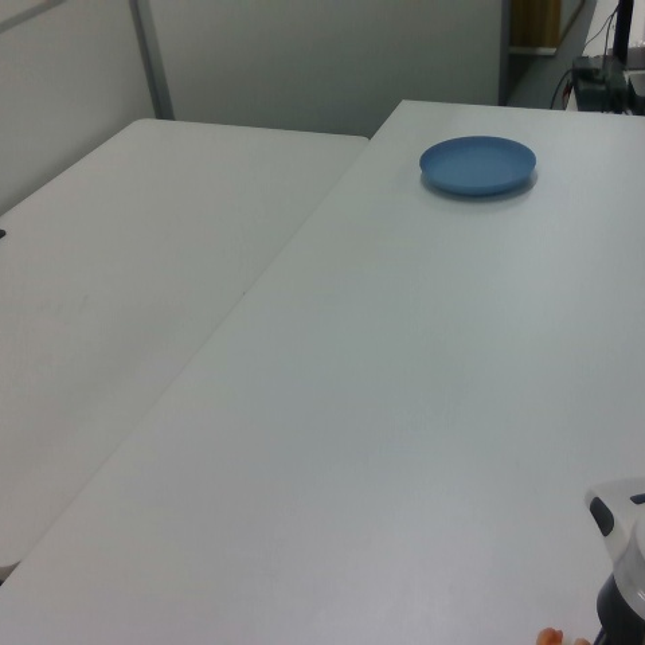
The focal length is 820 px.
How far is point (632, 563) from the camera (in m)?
0.596
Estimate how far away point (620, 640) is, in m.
0.631
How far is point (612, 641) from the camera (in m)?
0.639
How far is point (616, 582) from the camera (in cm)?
63.2
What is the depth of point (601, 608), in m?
0.650
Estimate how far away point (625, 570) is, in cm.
60.5
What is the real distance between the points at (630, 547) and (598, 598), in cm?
8.4
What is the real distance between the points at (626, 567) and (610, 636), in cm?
7.3
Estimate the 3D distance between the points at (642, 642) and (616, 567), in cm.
5.9
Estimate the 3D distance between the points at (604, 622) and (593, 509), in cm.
8.7
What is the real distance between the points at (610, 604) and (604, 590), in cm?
2.1
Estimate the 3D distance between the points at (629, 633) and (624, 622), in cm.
0.9
